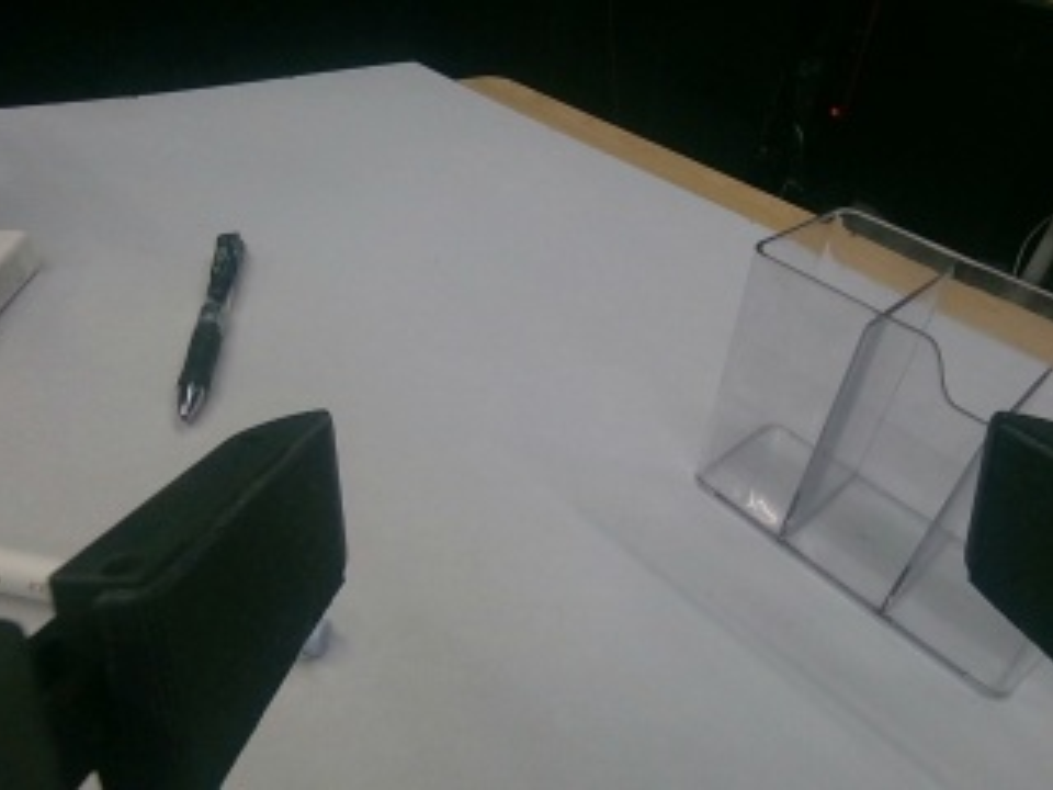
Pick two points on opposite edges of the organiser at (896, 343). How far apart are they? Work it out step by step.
Actual span ≈ 11.4 cm
Edges: (824, 574), (1028, 288)
Span in pixels = √((1028 - 824)² + (574 - 288)²) = 351 px
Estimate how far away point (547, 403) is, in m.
0.310
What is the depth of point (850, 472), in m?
0.225
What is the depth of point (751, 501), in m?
0.264
